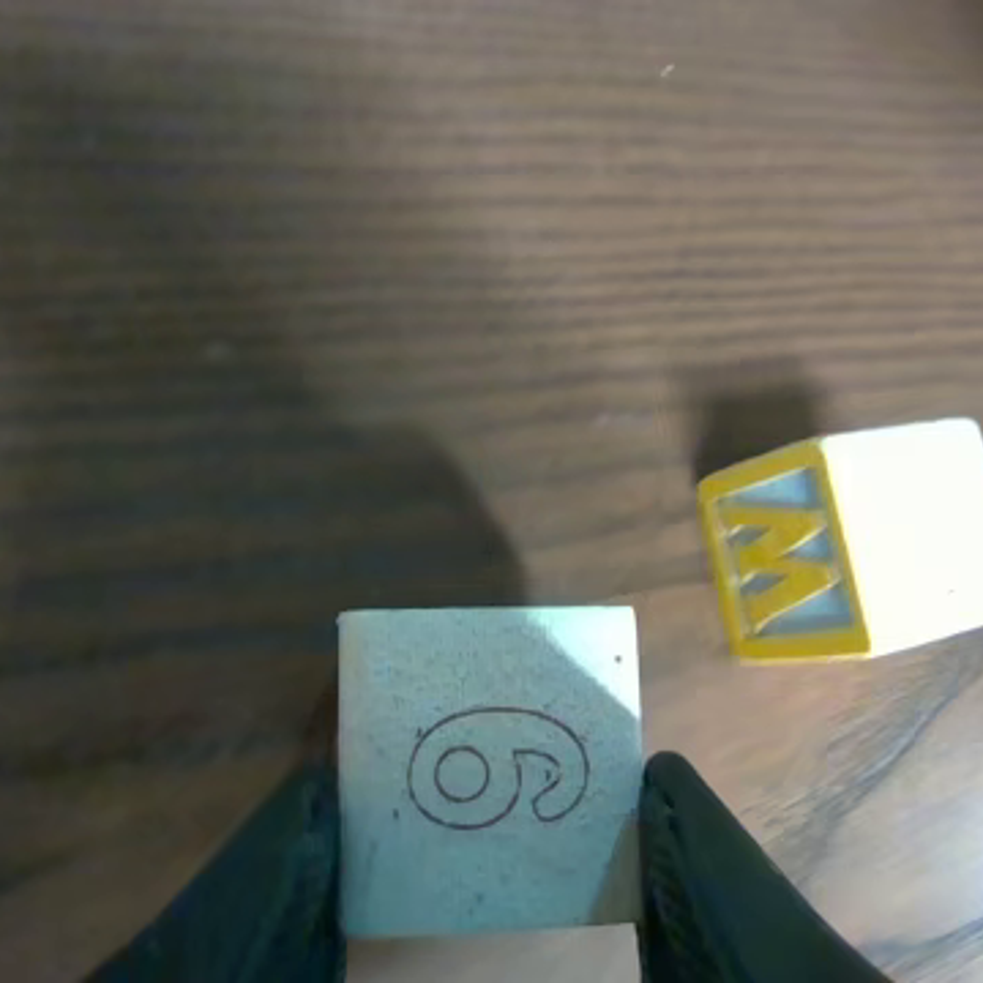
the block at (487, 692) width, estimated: 3 cm
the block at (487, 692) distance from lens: 9 cm
